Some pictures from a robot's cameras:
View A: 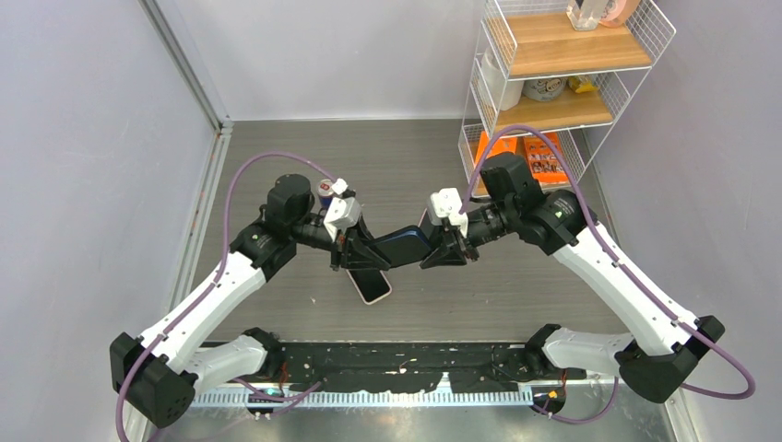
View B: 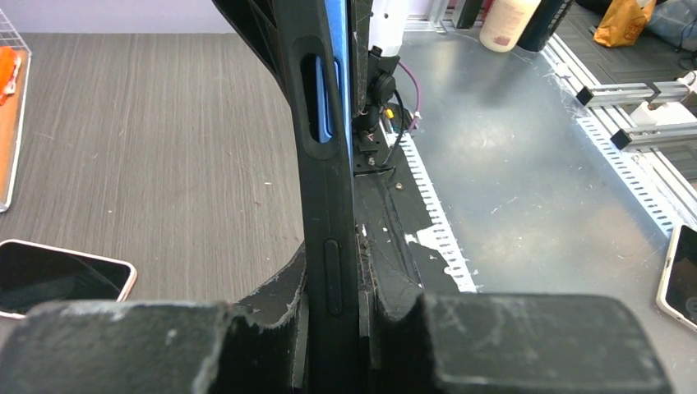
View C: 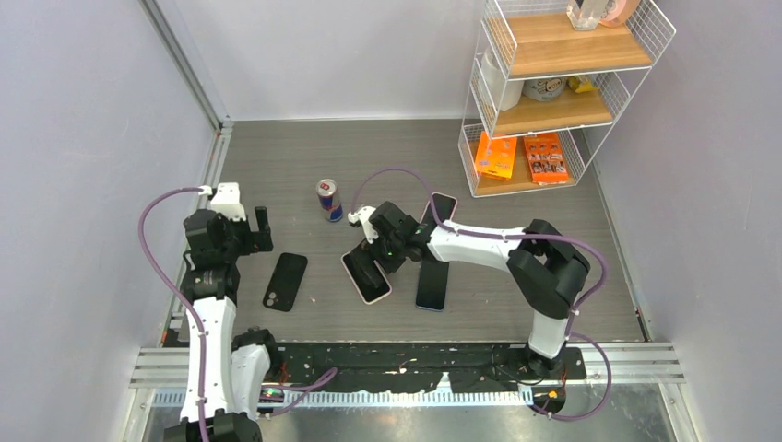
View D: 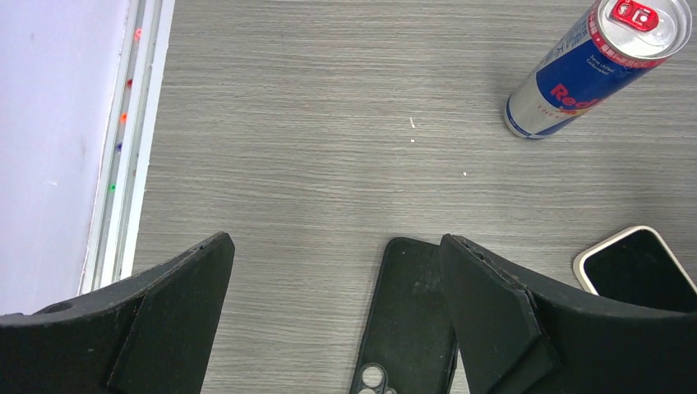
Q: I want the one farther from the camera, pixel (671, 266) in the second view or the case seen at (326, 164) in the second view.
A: pixel (671, 266) in the second view
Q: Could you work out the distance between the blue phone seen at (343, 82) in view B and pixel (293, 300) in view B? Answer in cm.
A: 5
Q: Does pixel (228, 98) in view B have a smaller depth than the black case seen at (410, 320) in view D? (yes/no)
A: No
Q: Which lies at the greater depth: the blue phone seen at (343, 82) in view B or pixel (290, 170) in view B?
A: pixel (290, 170) in view B
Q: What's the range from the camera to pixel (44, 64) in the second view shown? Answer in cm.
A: 55
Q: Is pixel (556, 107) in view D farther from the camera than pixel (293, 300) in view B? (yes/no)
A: Yes
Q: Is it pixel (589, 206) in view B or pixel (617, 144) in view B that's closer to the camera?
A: pixel (589, 206) in view B
